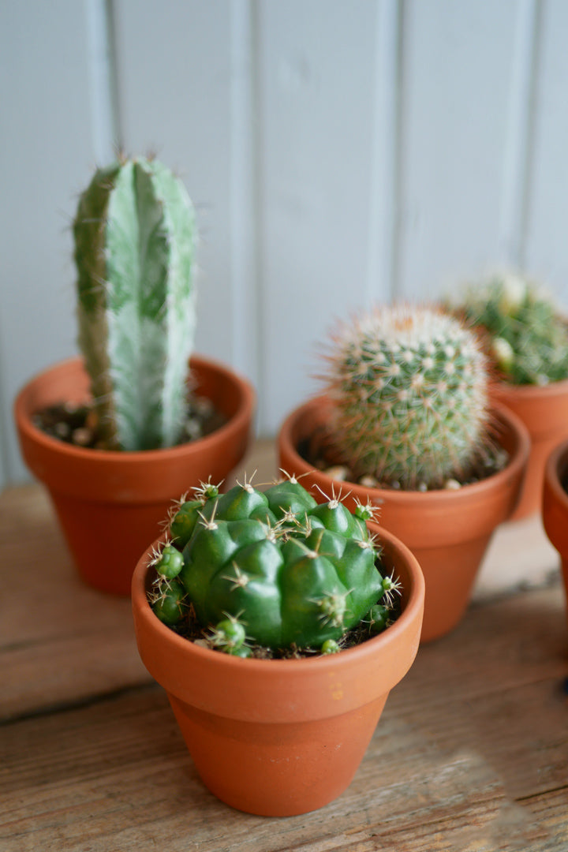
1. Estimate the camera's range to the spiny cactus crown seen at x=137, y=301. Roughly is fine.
36 cm.
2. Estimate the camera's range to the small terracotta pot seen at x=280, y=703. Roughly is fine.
27 cm.
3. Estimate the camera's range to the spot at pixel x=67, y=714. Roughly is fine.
34 cm.
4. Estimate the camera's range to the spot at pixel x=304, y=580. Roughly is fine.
28 cm.
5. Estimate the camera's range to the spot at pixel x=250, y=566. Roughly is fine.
28 cm.
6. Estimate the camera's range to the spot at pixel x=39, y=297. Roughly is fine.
43 cm.
